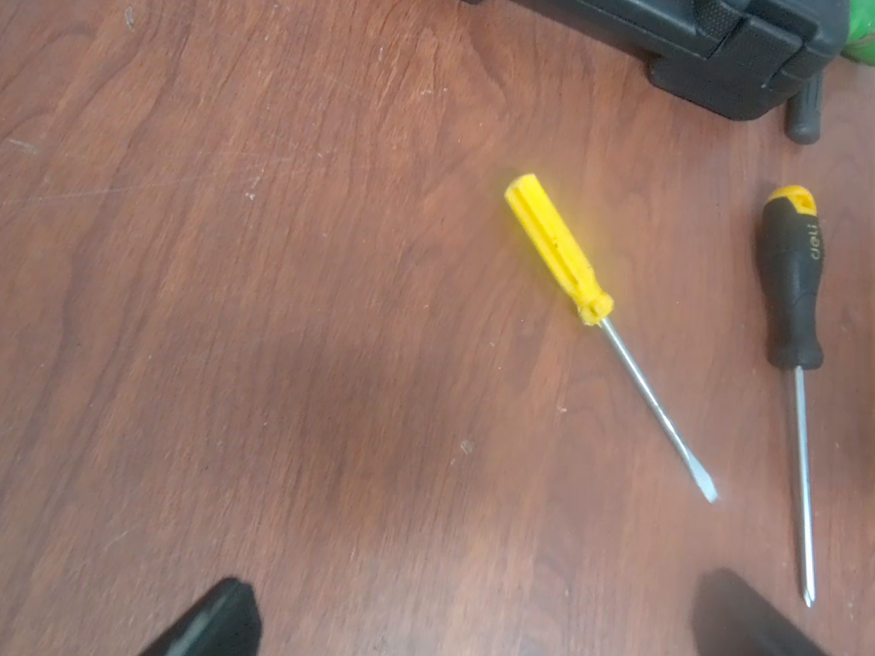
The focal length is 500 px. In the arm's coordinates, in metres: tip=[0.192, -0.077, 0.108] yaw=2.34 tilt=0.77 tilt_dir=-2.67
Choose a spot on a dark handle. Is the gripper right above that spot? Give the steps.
Dark handle: pixel (802, 116)
Going straight down, the gripper lands at: (408, 513)
Offset right in the image ≈ 0.214 m
Offset up in the image ≈ 0.192 m
Image right, in the arm's axes = (cos(yaw), sin(yaw)) = (cos(2.34), sin(2.34)) = (-0.696, 0.718)
Image up, in the arm's axes = (-sin(yaw), cos(yaw)) = (-0.718, -0.696)
Move = offset right × image right + offset up × image up = 0.214 × (-0.696, 0.718) + 0.192 × (-0.718, -0.696) = (-0.287, 0.020) m
Target = tip + move = (0.192, -0.077) + (-0.287, 0.020) = (-0.095, -0.057) m
Distance to move = √((-0.287)² + 0.020²) = 0.288 m
Lined up (within 0.02 m)? 0.288 ≥ 0.02, so no
